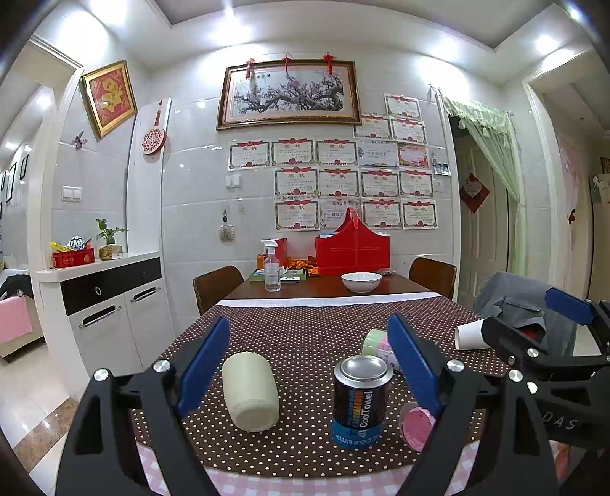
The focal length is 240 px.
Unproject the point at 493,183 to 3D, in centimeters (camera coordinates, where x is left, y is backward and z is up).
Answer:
(-187.8, -172.8, 72.1)

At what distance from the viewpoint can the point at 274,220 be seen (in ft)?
4.817

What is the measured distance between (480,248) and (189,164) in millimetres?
2794

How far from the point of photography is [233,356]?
32.0 centimetres

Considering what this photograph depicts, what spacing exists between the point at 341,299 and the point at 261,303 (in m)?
0.287

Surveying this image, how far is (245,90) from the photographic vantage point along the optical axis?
1.345 metres

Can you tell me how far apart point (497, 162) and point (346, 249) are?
160.6 cm

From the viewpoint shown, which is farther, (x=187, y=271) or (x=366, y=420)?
(x=187, y=271)

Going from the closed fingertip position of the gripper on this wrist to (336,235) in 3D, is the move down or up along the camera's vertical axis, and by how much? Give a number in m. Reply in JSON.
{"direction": "up", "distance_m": 0.141}

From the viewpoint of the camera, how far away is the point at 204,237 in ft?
4.823

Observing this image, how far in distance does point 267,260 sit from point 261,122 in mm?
992

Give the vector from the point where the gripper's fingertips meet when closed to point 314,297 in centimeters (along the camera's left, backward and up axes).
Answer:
(-3.1, -76.4, -12.5)

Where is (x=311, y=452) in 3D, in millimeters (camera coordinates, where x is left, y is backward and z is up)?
(-6, -212, -239)

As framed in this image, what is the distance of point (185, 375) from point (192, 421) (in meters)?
0.291

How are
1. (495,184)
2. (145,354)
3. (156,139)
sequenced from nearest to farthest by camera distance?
(145,354)
(156,139)
(495,184)

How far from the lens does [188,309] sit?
1518 millimetres

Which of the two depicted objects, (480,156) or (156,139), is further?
(480,156)

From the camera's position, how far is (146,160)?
1362 mm

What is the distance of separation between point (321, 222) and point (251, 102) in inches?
39.15

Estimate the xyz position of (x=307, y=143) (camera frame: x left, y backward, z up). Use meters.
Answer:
(-0.004, -1.416, 0.729)

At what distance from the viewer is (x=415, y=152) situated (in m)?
1.428

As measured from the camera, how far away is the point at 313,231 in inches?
58.24

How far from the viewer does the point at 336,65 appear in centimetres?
132.8

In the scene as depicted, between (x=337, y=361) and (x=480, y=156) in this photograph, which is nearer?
(x=337, y=361)

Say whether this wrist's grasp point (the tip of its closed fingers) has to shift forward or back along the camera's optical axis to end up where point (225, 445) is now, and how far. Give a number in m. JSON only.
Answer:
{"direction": "forward", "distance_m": 0.083}

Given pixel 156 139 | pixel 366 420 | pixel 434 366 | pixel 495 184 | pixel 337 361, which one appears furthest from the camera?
pixel 495 184

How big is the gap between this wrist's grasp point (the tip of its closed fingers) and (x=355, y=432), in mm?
193
